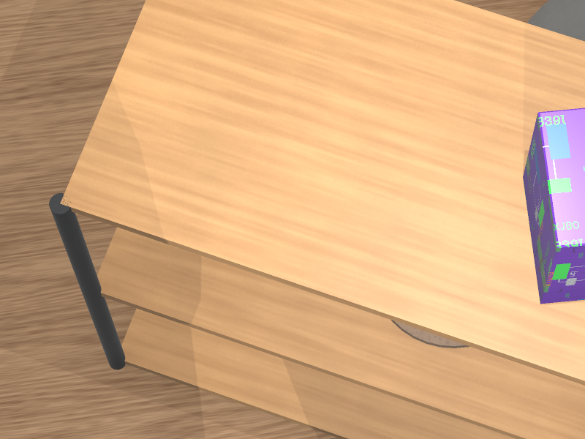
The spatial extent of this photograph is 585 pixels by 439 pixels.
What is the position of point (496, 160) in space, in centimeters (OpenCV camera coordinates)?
(9.8, -2.8, 101.6)

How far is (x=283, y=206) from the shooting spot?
1011mm

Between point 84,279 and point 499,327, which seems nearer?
point 499,327

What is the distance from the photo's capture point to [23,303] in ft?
4.228

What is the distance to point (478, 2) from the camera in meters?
1.350

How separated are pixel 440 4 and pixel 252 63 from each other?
98 millimetres

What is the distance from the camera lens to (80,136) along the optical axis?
1325mm

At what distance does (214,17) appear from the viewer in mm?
1045

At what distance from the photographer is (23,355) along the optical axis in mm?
1278

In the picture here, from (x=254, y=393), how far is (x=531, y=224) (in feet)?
1.024

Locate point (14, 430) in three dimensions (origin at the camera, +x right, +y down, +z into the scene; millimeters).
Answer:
(-166, 126, 1262)

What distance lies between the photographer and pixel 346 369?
1.123 m

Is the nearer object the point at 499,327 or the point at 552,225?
the point at 552,225

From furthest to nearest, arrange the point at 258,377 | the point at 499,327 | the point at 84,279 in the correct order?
the point at 258,377 → the point at 84,279 → the point at 499,327

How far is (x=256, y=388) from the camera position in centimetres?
126.1

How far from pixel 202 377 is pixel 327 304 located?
0.508 feet

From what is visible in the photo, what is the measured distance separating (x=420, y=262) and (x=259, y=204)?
0.082 m

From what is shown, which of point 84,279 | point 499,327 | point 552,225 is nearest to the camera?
point 552,225

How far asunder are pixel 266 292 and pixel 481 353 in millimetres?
120

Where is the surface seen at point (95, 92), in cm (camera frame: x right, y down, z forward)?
(-12.4, -8.0, 133.4)

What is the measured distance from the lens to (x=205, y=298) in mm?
1138

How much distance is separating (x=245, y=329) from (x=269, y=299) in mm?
21

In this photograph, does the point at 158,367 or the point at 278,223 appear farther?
the point at 158,367
